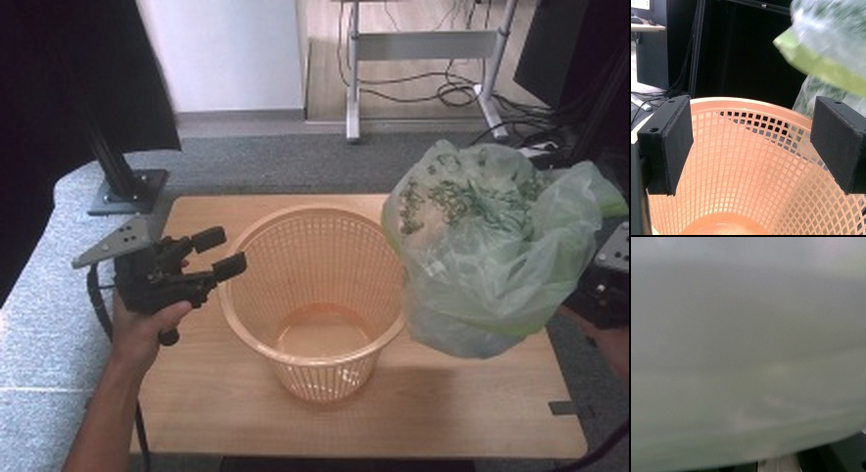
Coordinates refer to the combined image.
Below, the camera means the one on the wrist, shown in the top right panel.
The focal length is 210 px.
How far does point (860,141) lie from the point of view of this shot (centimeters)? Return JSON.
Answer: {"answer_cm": 8}
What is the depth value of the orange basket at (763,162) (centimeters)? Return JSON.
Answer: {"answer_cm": 36}
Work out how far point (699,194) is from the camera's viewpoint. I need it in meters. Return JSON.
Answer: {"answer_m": 0.35}
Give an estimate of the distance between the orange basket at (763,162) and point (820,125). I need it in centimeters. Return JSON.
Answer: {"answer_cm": 26}
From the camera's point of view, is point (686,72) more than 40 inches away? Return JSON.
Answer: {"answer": true}
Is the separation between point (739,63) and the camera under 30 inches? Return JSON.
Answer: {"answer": false}
